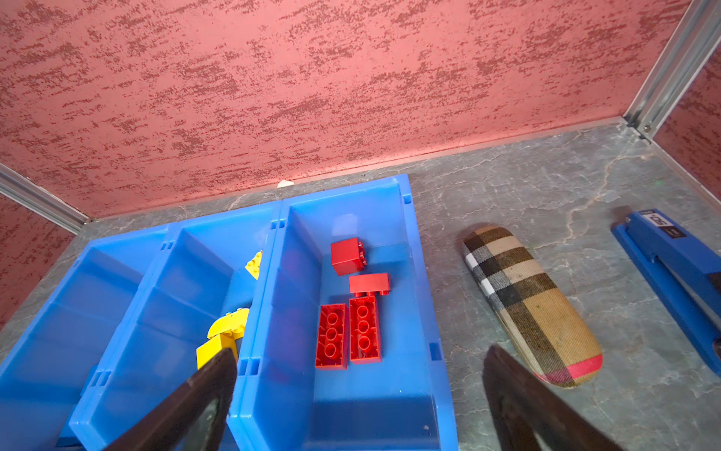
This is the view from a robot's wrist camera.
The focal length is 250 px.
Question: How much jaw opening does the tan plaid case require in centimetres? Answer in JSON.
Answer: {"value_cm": 6.2}

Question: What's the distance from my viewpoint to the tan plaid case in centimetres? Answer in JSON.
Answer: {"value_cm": 22.8}

